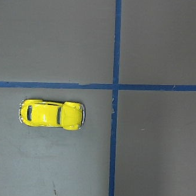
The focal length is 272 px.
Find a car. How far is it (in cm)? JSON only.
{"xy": [51, 113], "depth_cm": 44.7}
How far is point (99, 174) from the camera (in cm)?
49.4
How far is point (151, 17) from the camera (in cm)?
46.1
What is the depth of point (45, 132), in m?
0.490
